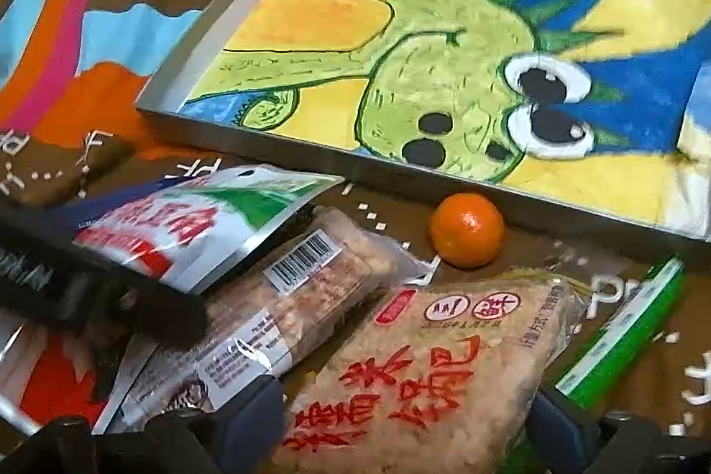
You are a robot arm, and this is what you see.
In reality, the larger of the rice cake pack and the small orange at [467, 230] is the rice cake pack.
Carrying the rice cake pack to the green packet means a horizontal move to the right in the frame.
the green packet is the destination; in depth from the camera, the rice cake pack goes farther
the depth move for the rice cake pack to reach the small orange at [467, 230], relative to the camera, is farther
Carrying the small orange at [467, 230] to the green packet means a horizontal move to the right in the frame.
